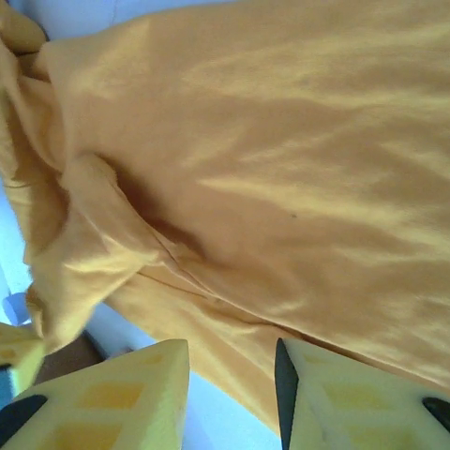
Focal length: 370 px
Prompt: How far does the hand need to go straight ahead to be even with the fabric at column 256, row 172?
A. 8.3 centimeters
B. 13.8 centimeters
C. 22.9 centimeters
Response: A

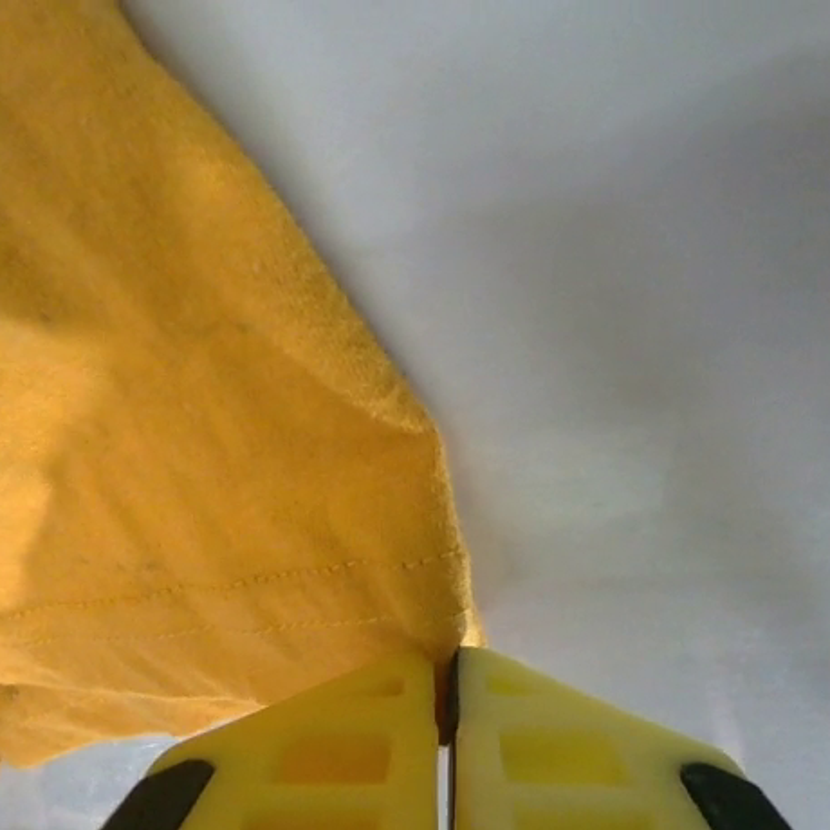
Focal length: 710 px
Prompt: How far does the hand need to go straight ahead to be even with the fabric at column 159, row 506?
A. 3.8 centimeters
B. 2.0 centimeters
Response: B

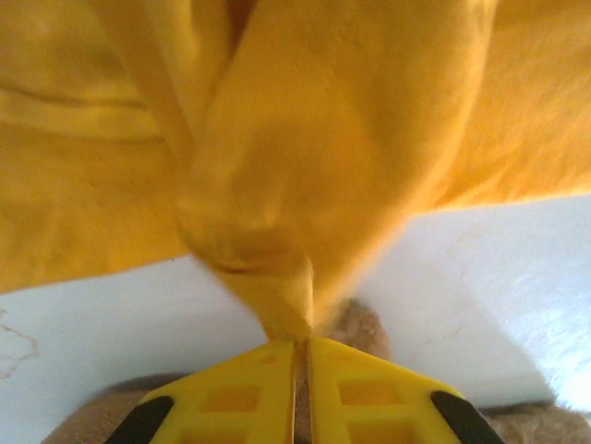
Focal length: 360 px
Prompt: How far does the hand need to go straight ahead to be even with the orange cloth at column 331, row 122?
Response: 2.5 centimeters.

